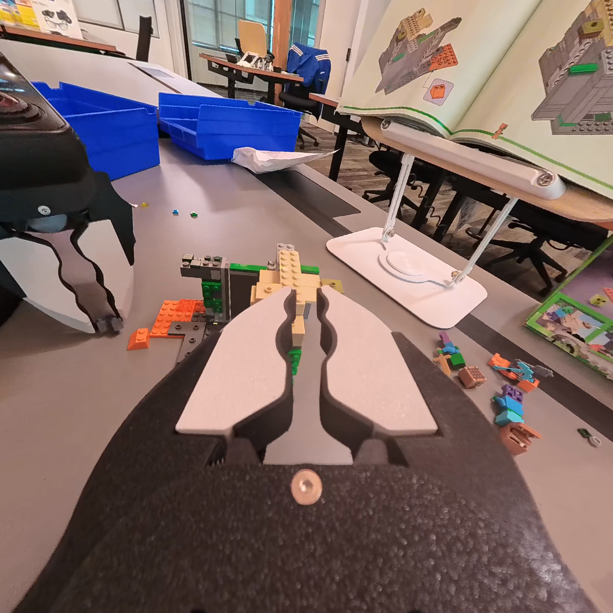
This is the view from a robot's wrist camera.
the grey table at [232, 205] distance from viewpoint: 47.4 centimetres
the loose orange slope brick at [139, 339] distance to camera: 22.7 centimetres
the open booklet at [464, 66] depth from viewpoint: 26.2 centimetres
